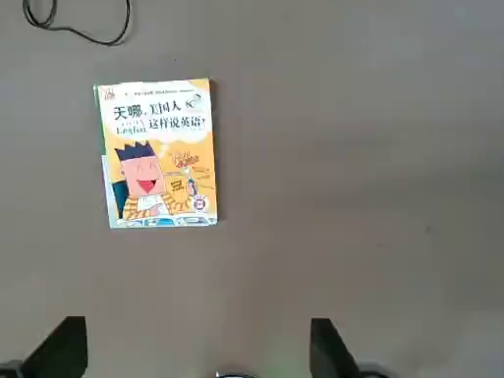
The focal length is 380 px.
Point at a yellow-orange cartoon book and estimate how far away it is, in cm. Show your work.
Position in the image: (158, 154)
Edge pixels: (151, 82), (160, 226)
Size in the image = √((160 - 151)² + (226 - 82)²) = 144 px
Actual size ≈ 23.5 cm
Depth = focal length × actual size / size in the image = 380 × 23.5 / 144 = 62.0 cm
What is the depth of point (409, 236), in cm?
67.0
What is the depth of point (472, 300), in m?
0.699
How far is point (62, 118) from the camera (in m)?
0.633
